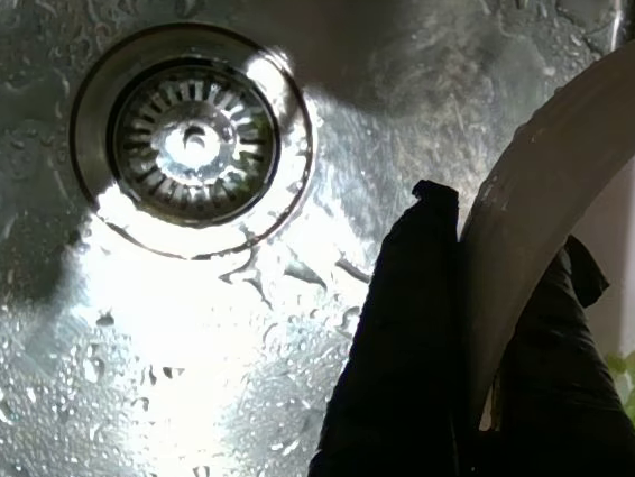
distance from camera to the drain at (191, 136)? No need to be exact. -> Somewhere near 38 cm.
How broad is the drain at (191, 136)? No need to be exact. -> 12 cm wide.
